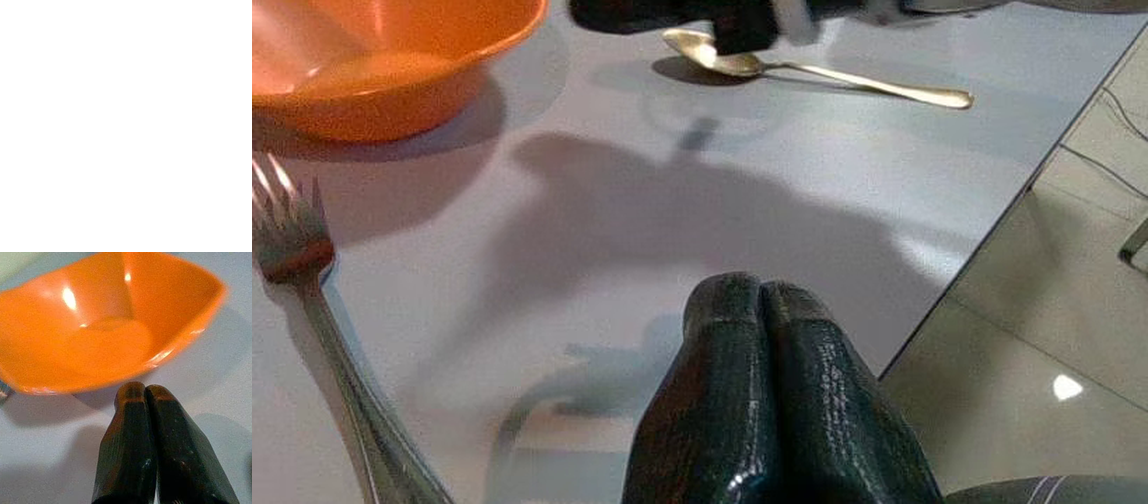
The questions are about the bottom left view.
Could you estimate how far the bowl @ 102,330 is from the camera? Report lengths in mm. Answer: 218 mm
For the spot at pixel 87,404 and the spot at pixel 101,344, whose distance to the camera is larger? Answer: the spot at pixel 101,344
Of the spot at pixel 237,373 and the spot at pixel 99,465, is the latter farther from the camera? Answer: no
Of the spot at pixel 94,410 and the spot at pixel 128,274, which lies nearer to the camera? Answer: the spot at pixel 94,410
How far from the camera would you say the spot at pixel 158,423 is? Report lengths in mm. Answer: 68 mm
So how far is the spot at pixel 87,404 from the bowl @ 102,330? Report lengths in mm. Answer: 91 mm
